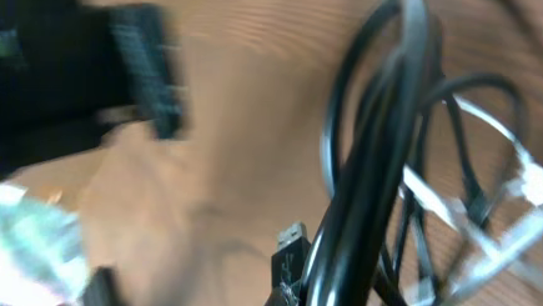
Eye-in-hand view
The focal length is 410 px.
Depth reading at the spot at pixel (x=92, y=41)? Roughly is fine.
203 millimeters

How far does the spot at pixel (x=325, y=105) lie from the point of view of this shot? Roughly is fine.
392 millimeters

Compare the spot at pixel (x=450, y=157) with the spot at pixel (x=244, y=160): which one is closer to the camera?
The spot at pixel (x=450, y=157)

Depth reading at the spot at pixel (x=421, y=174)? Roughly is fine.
273 millimeters

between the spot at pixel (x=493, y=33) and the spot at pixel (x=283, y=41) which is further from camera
The spot at pixel (x=283, y=41)

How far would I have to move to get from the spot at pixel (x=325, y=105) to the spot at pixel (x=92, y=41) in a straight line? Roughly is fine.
234 millimeters

